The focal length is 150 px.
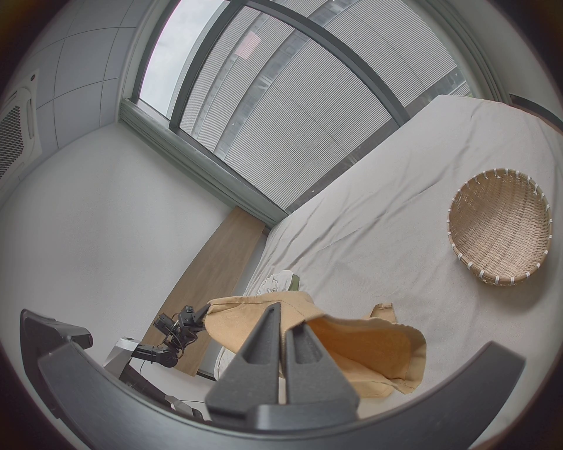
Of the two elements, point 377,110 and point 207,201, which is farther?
point 207,201

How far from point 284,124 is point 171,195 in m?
1.24

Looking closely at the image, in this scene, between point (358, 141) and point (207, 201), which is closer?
point (358, 141)

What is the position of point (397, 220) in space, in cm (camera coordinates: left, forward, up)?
(-41.5, 45.8, 2.0)

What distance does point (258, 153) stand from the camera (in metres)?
1.35

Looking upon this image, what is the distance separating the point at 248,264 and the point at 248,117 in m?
1.33

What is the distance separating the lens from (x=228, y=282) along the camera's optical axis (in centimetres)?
112.8

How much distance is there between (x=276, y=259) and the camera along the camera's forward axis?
1.08 metres

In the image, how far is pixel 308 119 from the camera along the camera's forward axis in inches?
41.86

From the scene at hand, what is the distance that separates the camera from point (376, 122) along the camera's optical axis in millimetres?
929

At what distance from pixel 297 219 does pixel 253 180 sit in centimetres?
66.7

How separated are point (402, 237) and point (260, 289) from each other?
0.72 metres

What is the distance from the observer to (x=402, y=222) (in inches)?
17.00

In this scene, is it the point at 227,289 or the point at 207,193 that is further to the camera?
the point at 207,193

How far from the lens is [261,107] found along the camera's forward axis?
1.08 metres

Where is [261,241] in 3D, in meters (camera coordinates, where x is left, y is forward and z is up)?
(0.219, 1.682, -0.176)

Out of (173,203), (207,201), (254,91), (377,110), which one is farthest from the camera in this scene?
(207,201)

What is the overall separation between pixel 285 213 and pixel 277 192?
23.3cm

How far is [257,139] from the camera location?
1.26 metres

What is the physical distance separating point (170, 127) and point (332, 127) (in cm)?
168.6

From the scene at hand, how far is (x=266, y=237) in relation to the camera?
68.26 inches

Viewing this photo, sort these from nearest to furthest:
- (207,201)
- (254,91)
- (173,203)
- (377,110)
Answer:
(377,110) → (254,91) → (173,203) → (207,201)

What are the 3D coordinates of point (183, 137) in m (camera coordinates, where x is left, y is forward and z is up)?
(1.059, 1.323, 0.950)
